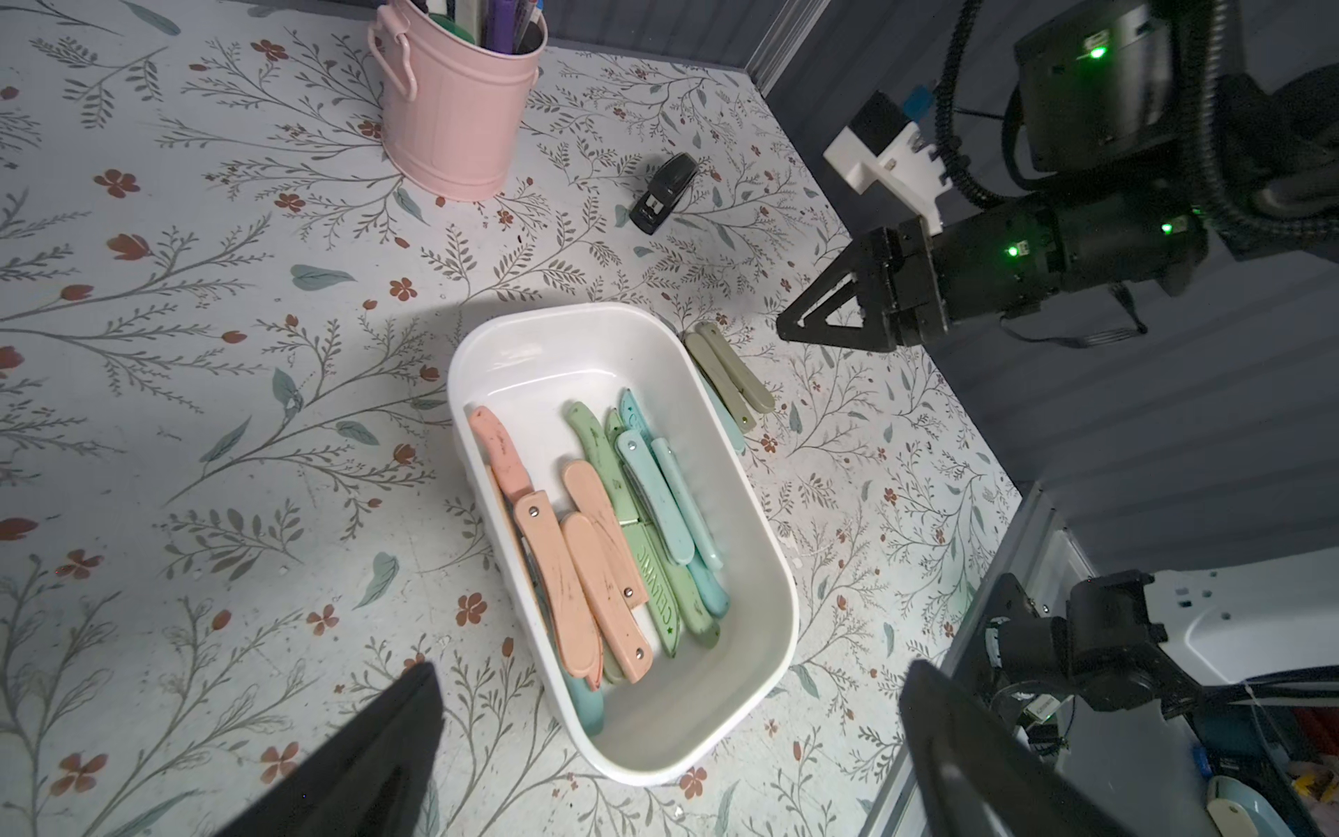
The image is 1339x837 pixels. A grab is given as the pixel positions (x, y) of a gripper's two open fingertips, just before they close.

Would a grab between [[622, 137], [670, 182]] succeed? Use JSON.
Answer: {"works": false, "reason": "finger_hits_object"}

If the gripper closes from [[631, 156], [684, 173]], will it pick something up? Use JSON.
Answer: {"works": false, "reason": "slips"}

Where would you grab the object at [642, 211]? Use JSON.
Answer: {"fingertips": [[642, 178], [682, 215]]}

